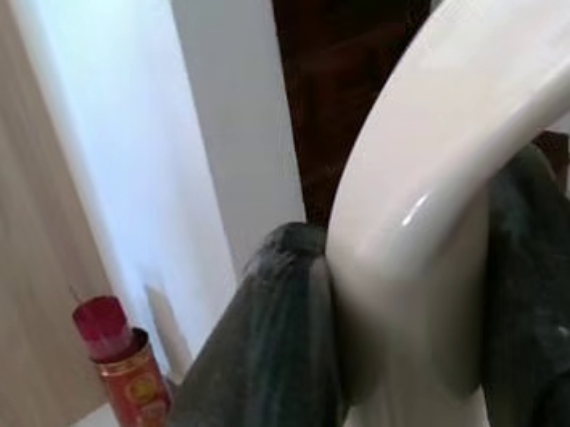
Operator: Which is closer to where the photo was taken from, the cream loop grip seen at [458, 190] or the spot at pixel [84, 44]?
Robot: cream loop grip seen at [458, 190]
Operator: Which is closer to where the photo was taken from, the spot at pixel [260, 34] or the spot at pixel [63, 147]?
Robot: spot at pixel [260, 34]
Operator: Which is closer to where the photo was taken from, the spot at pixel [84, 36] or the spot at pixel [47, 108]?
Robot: spot at pixel [84, 36]
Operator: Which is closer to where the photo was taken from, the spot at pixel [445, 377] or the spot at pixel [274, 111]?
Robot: spot at pixel [445, 377]
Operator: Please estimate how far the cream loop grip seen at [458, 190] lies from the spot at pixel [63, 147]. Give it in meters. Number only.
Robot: 1.138
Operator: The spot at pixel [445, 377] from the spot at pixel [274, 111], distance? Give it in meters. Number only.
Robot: 0.813
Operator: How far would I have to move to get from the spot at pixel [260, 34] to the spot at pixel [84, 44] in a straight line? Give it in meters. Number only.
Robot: 0.258
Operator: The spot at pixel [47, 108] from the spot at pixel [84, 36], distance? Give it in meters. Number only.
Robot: 0.229
